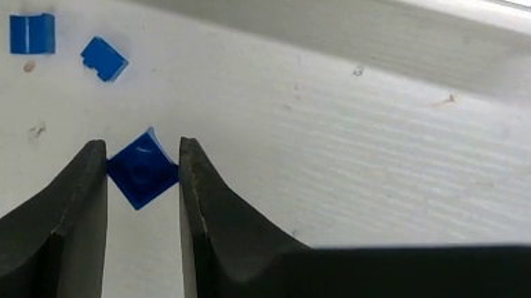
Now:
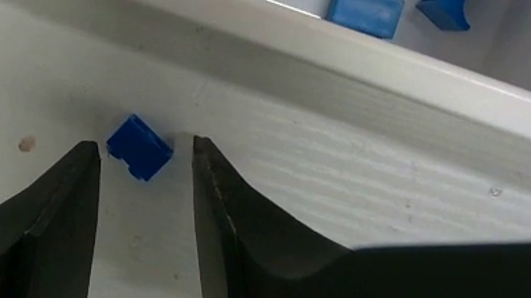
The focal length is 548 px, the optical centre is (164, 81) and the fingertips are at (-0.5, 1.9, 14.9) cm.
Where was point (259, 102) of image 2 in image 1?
[188, 23]
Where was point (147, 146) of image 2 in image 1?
[109, 57]
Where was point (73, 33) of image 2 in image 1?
out of view
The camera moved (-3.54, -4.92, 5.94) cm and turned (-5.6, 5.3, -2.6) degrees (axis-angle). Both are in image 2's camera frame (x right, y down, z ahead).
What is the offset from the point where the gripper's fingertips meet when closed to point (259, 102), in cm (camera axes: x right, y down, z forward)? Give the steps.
Match in image 1: (188, 23)
Lens distortion: small
With the camera's turn undone = (188, 23) rotated by (5.6, -5.3, 2.6) degrees = (141, -32)
Shift in y = -32 - 102 = -134 px
Pixels from centre = -32 - 81 = -113 px
Depth = (focal length × move down - pixels from centre × move ahead) / shift = (548 × (-4.92) - (-113) × 5.94) / (-134) = (-2696.16 - (-671.22)) / (-134) = -2024.94 / (-134) = 15.1 cm
Right of the camera = (x - centre x) × depth / focal length = (259 - 164) × 15.1 / 548 = 2.6 cm
Down from the camera = (y - centre y) × depth / focal length = (102 - 81) × 15.1 / 548 = 0.6 cm
Offset = (right, down, depth) - fingertips = (2.6, 0.6, 15.1) - (-0.5, 1.9, 14.9) = (3.1, -1.3, 0.2) cm
Is that point where the fingertips would close? maybe
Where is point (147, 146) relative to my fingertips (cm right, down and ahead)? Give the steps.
Match in image 1: (109, 57)
Lens distortion: small
With the camera's turn undone = (109, 57) rotated by (5.6, -5.3, 2.6) degrees = (59, -2)
Shift in y = -2 - 146 = -148 px
Pixels from centre = -2 - 81 = -83 px
Depth = (focal length × move down - pixels from centre × move ahead) / shift = (548 × (-4.92) - (-83) × 5.94) / (-148) = (-2696.16 - (-493.02)) / (-148) = -2203.14 / (-148) = 14.9 cm
Right of the camera = (x - centre x) × depth / focal length = (147 - 164) × 14.9 / 548 = -0.5 cm
Down from the camera = (y - centre y) × depth / focal length = (146 - 81) × 14.9 / 548 = 1.8 cm
Offset = (right, down, depth) - fingertips = (-0.5, 1.8, 14.9) - (-0.5, 1.9, 14.9) = (0.0, -0.1, 0.0) cm
Is that point where the fingertips would close? yes
